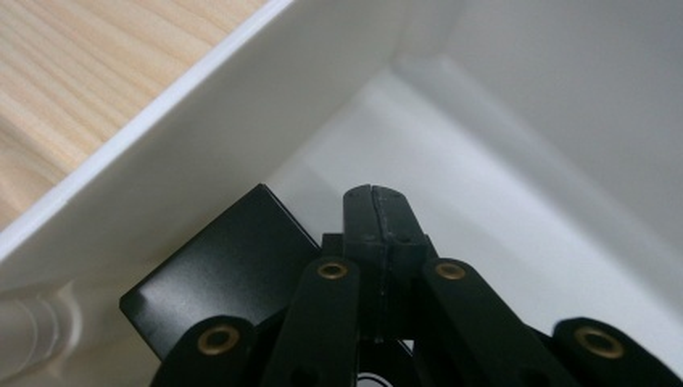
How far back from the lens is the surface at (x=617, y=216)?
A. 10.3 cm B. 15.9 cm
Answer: B
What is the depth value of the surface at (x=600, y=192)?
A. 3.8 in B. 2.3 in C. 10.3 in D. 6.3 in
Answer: D
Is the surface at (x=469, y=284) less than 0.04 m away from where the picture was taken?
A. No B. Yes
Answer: A
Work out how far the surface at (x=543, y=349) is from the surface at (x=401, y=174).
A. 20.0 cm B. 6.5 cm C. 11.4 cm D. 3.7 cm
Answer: C
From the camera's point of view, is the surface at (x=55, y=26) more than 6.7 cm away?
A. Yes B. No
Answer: A
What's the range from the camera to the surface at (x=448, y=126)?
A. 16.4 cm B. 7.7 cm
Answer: A
